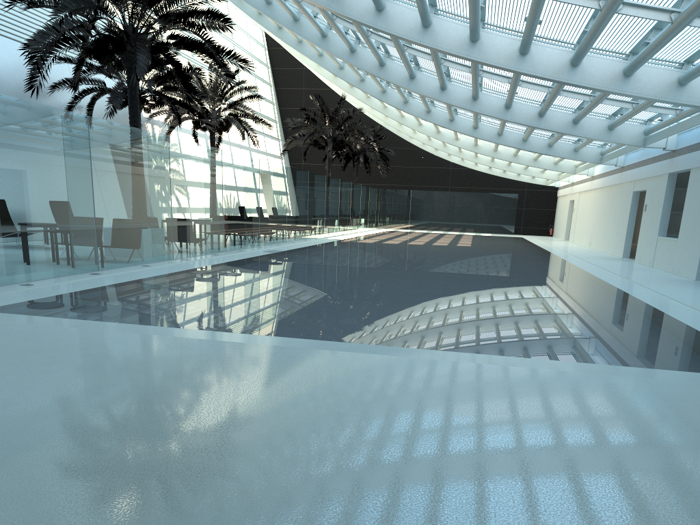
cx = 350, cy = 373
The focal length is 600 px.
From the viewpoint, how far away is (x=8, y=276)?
28.9 feet

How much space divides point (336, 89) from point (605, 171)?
1709 centimetres

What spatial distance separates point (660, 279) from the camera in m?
14.0

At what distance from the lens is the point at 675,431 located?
3.87 meters

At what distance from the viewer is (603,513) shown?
2.76 metres

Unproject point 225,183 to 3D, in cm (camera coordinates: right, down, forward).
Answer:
(-334, -510, 1602)

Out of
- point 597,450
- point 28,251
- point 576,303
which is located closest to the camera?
point 597,450

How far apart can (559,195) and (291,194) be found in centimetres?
2381

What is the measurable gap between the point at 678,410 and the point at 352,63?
16242 mm

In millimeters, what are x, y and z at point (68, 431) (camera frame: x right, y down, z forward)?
(-1629, 334, 3452)

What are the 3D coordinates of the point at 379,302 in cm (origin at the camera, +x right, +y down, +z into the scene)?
(44, -107, 900)

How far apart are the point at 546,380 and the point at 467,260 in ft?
43.3

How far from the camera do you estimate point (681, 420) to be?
13.4ft

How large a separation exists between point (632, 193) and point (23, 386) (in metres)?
21.2

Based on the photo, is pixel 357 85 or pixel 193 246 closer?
pixel 193 246

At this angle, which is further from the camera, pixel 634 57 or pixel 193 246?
pixel 193 246

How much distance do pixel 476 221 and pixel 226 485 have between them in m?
39.9

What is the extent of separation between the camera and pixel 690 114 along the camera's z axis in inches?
511

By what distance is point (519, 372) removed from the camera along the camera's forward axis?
16.9 ft

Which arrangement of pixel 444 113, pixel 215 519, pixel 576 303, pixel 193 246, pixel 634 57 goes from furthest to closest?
pixel 444 113 > pixel 193 246 > pixel 634 57 > pixel 576 303 > pixel 215 519

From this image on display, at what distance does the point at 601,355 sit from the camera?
613 cm

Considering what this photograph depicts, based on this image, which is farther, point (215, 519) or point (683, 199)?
point (683, 199)

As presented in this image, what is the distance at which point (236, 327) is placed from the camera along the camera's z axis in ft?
22.1
